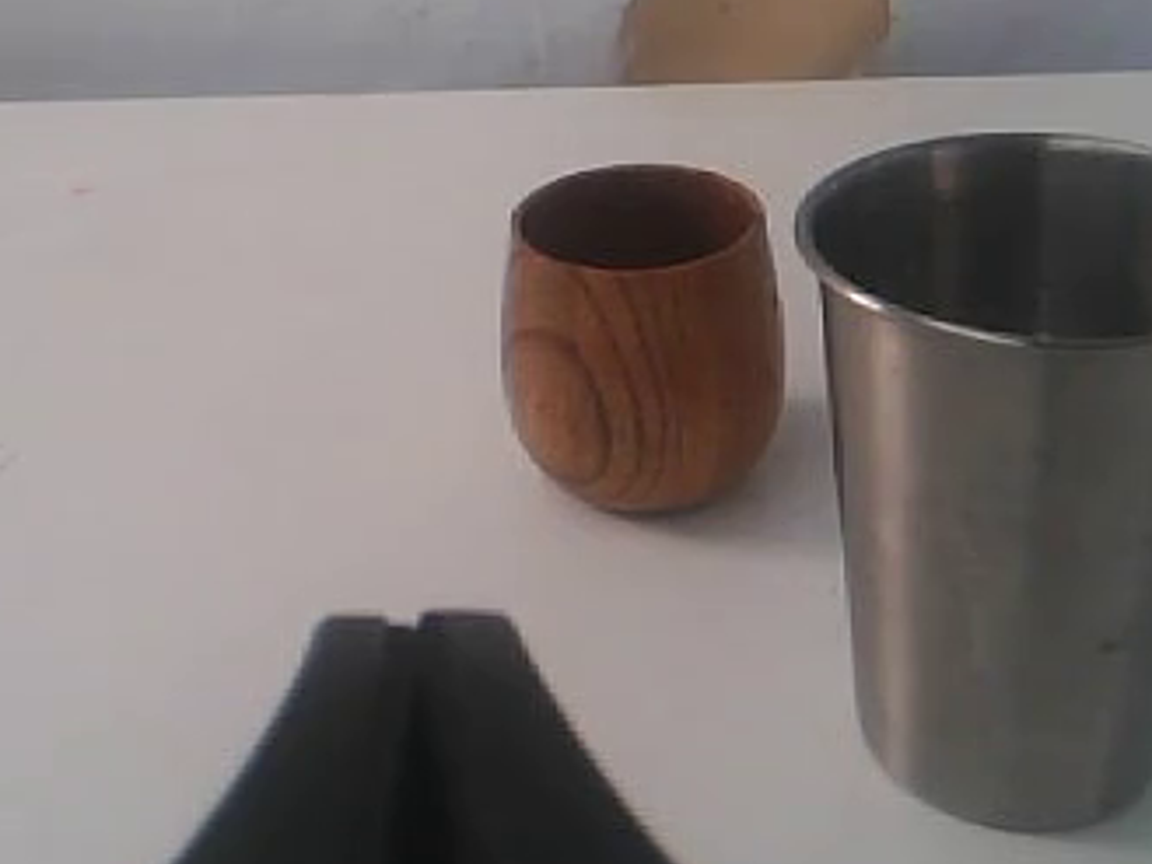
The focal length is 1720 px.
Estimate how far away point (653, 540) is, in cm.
43.8
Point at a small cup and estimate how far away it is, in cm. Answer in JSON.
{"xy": [642, 355], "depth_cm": 40.5}
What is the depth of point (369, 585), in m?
0.430
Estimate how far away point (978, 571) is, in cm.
30.9
